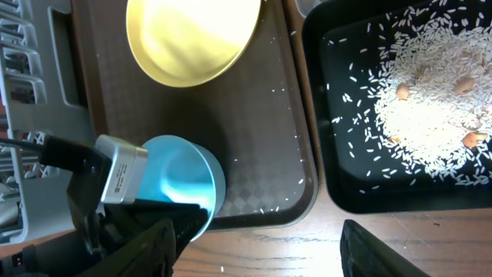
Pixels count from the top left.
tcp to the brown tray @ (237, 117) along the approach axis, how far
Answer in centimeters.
Roughly 21.7 cm.

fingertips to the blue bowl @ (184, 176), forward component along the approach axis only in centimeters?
Roughly 20.4 cm.

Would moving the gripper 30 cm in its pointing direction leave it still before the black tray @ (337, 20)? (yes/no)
No.

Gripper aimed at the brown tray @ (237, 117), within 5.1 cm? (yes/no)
Yes.

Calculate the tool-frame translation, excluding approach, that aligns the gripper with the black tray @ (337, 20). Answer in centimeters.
Right 7.7 cm, up 7.5 cm.

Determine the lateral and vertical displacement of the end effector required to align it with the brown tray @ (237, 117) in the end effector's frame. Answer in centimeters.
Left 2.1 cm, down 2.6 cm.

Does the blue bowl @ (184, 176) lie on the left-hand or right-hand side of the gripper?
Left.

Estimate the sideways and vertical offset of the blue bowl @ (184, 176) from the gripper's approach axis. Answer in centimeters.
Left 8.7 cm, down 9.6 cm.

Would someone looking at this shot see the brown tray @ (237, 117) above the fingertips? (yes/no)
Yes.

